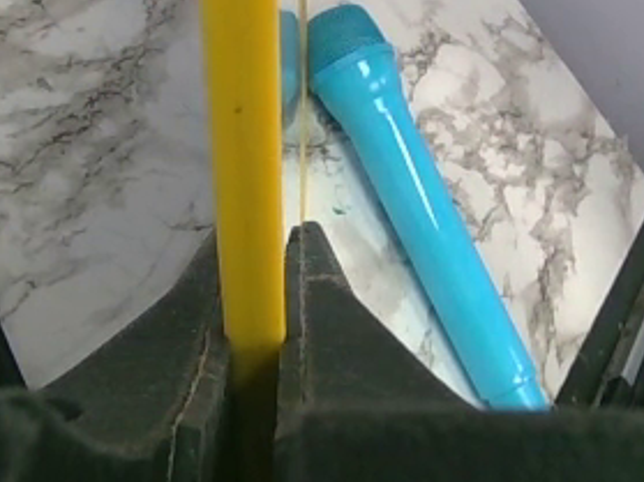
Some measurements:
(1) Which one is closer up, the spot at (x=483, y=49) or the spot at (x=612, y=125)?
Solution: the spot at (x=483, y=49)
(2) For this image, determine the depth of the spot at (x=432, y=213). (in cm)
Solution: 46.3cm
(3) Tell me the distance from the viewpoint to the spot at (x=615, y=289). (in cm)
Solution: 63.4cm
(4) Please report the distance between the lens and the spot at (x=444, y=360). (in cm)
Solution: 46.6cm
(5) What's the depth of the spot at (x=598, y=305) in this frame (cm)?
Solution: 60.7cm
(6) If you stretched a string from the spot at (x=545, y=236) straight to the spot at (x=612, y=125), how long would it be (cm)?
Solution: 26.4cm
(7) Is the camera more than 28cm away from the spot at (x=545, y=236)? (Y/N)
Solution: Y
